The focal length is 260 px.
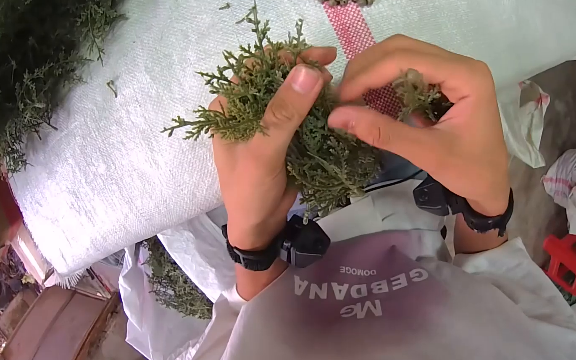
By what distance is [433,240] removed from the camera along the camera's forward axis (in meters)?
0.334

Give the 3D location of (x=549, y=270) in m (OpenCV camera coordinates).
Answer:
(1.887, 0.721, 1.069)

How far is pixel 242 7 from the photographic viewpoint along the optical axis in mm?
184

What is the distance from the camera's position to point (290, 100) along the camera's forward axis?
12.4 cm

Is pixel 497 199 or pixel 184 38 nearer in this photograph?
pixel 497 199

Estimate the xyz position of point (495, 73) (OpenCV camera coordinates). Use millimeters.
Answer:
(212, -112, 187)

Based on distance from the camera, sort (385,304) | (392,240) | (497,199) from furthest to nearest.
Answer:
1. (392,240)
2. (385,304)
3. (497,199)

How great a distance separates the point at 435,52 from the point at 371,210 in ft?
0.854

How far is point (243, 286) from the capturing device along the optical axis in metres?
0.290

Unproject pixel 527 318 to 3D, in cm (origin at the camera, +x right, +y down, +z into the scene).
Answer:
(20.4, 13.0, 12.8)

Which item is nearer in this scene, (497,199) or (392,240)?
(497,199)

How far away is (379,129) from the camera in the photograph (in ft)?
0.441

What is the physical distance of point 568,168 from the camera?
790 mm

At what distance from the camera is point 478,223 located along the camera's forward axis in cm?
18.0

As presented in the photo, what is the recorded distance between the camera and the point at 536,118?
406 mm

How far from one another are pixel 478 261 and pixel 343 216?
19.0 centimetres

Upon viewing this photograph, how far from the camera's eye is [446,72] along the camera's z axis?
11.3cm

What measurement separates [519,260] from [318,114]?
0.273 m

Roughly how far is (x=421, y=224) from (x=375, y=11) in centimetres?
30.4

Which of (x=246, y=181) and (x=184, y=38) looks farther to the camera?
(x=184, y=38)

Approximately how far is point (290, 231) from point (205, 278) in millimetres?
260

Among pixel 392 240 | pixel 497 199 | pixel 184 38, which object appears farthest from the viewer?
pixel 392 240

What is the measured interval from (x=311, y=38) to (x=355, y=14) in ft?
0.144
